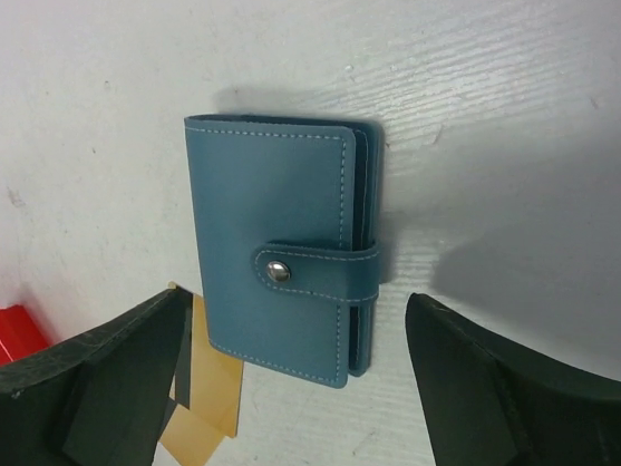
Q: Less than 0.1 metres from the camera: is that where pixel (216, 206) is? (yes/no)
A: No
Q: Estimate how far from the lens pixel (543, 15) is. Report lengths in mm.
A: About 117 millimetres
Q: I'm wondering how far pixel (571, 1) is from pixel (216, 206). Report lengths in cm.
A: About 12.9 centimetres
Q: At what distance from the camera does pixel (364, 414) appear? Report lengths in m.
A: About 0.194 metres
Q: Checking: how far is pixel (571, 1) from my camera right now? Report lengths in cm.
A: About 11.4 centimetres
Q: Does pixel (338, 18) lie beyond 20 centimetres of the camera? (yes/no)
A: No
